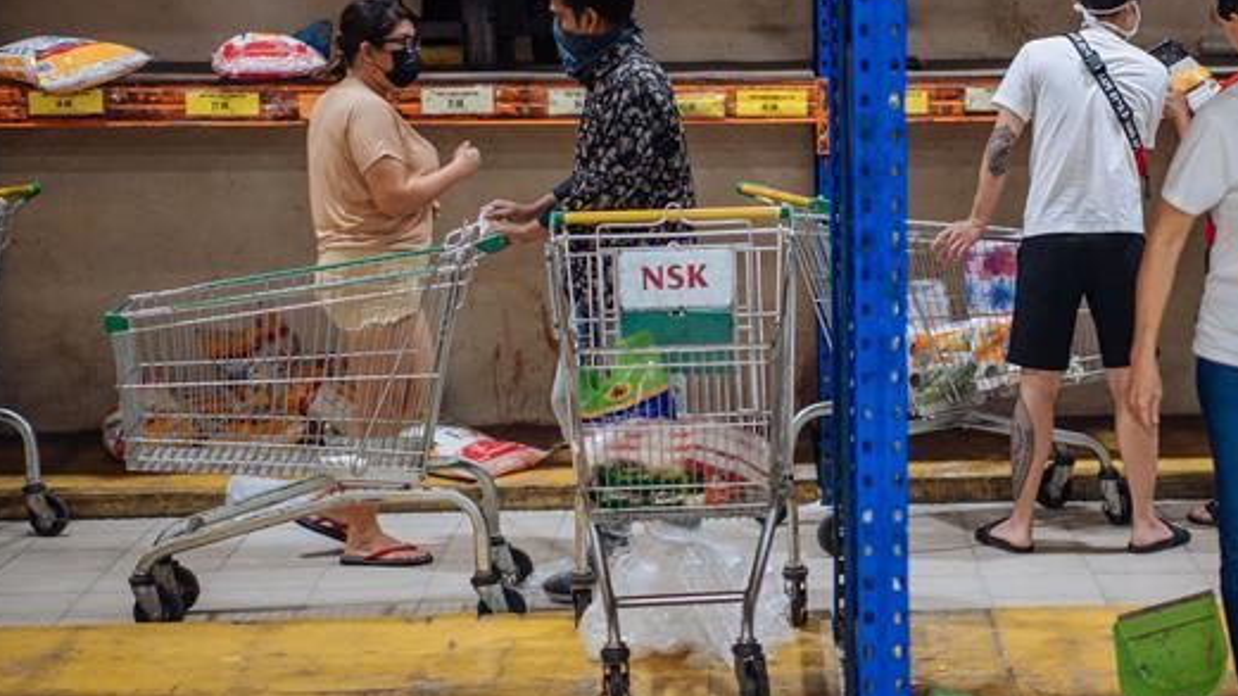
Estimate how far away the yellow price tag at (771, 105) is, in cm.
800.0
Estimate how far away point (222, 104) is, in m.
7.90
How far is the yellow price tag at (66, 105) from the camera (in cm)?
784.0
